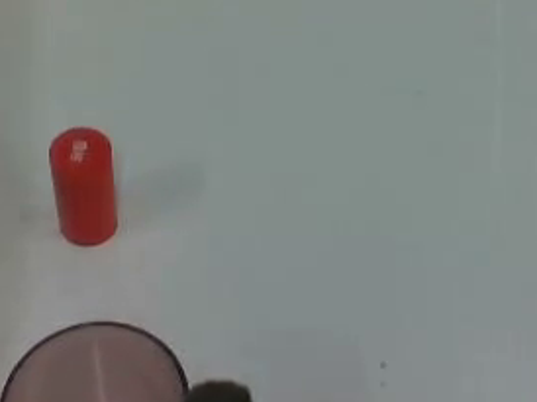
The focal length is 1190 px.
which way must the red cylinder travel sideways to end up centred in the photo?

right

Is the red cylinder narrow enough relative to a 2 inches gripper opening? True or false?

true

